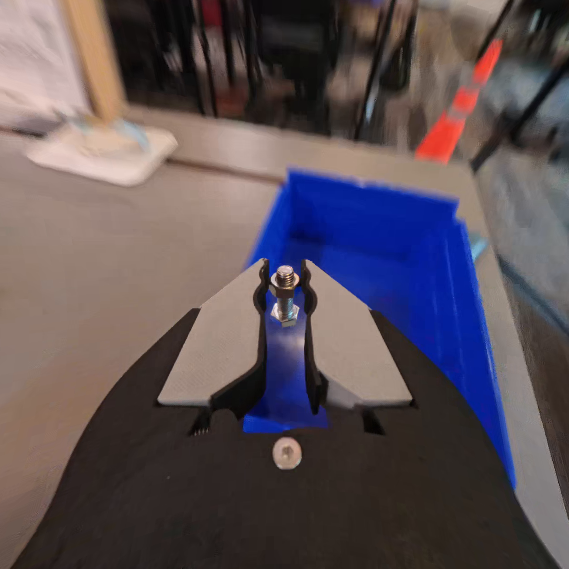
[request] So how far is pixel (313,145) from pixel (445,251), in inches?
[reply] 14.8 in
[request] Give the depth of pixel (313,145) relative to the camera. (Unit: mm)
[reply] 525 mm
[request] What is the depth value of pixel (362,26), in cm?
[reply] 315.5 cm
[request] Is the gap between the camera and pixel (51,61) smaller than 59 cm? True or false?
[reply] True
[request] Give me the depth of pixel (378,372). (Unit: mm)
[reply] 71 mm
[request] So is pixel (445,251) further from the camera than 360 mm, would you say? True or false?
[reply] False
